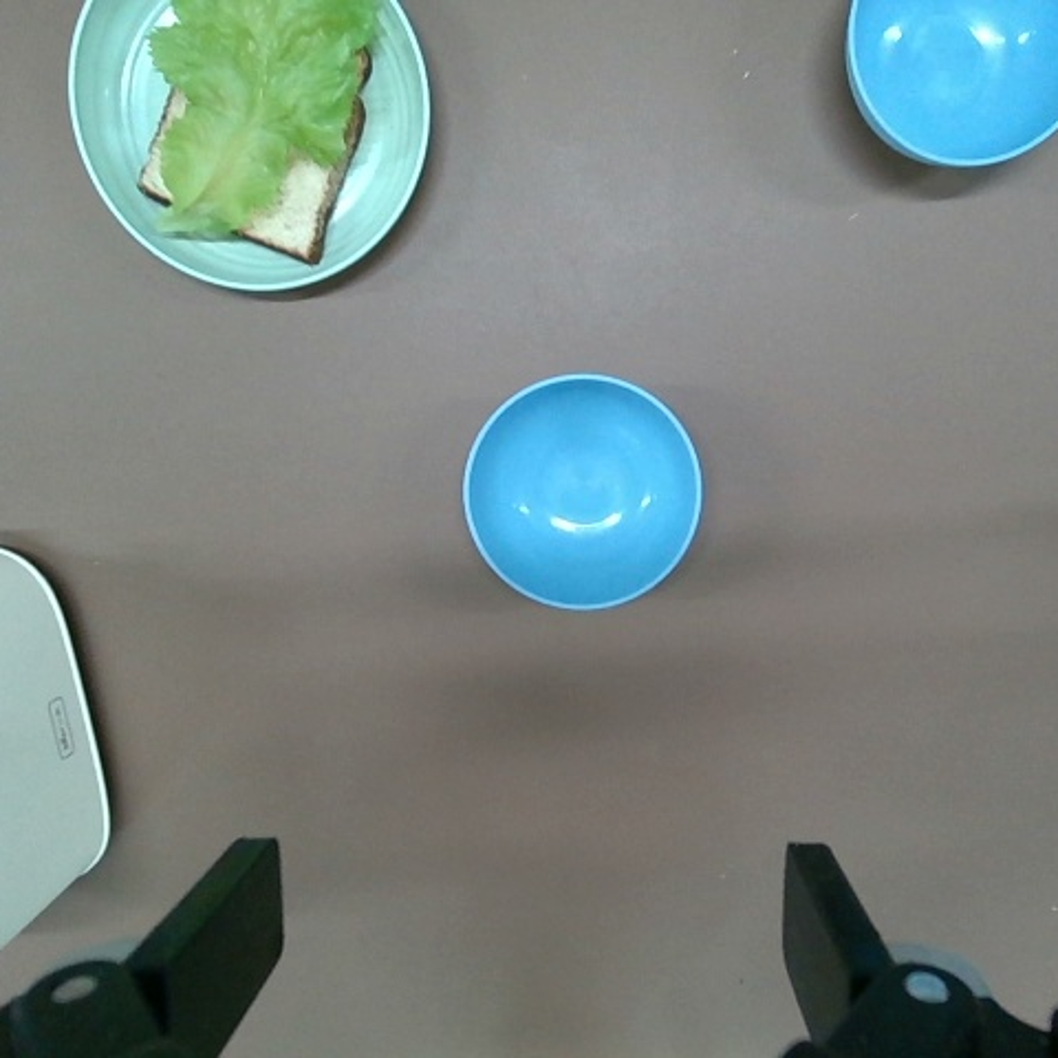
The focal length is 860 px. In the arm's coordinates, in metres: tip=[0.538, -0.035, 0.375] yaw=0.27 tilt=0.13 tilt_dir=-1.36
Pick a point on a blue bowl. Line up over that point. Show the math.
Blue bowl: at (580, 483)
Going straight down, the gripper lands at: (578, 512)
Error right in the image ≈ 0.002 m
Error up in the image ≈ 0.017 m
Image right, in the arm's axes = (cos(yaw), sin(yaw)) = (cos(0.27), sin(0.27)) = (0.964, 0.267)
Image up, in the arm's axes = (-sin(yaw), cos(yaw)) = (-0.267, 0.964)
Move = error right × image right + error up × image up = 0.002 × (0.964, 0.267) + 0.017 × (-0.267, 0.964) = (-0.003, 0.017) m
Target = tip + move = (0.538, -0.035) + (-0.003, 0.017) = (0.535, -0.018) m
Distance to move = √((-0.003)² + 0.017²) = 0.017 m
Lined up before moving (within 0.02 m)? 0.017 < 0.02, so yes
